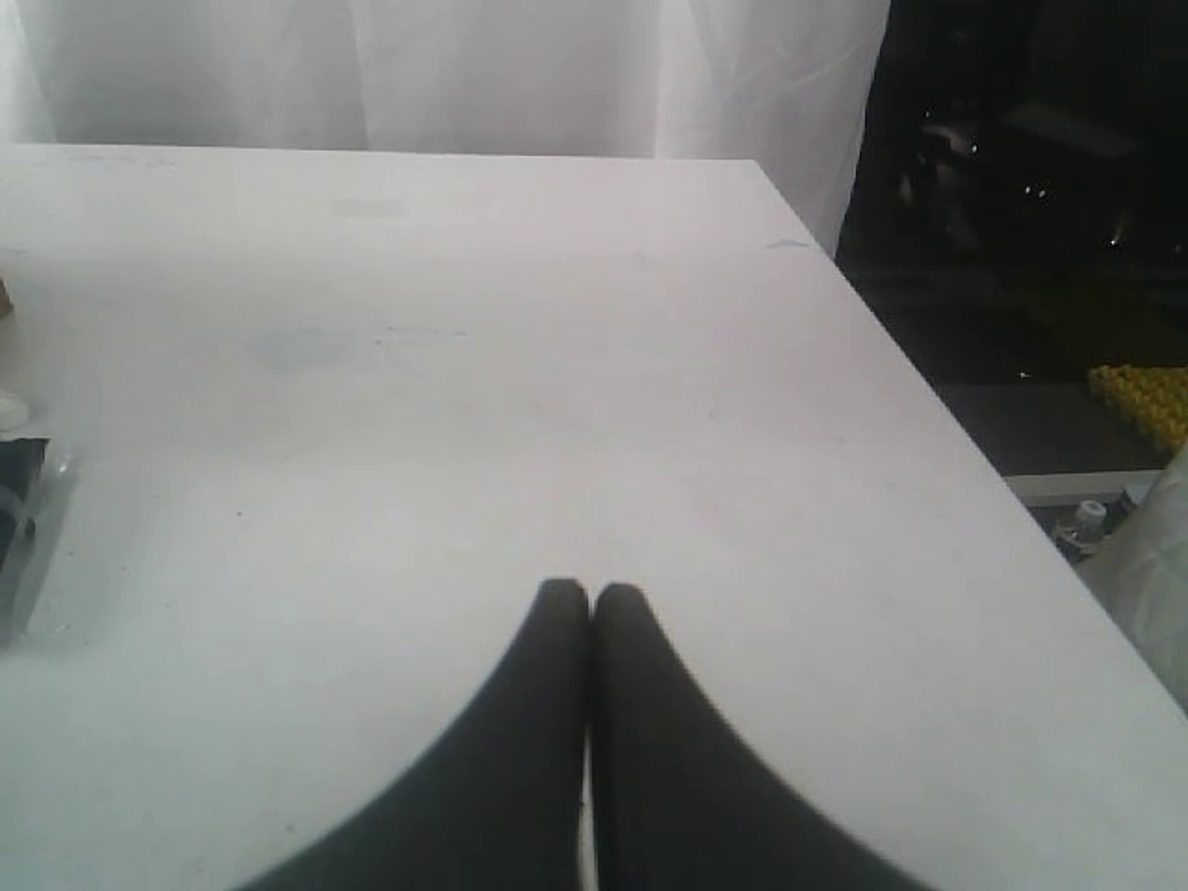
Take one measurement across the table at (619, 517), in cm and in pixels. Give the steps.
Real size ≈ 39.8 cm
Opposite edges: (65, 517), (1027, 517)
Apparent size = 1027 - 65 = 962 px
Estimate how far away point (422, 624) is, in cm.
33.3
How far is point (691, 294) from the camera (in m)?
0.551
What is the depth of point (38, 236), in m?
0.569
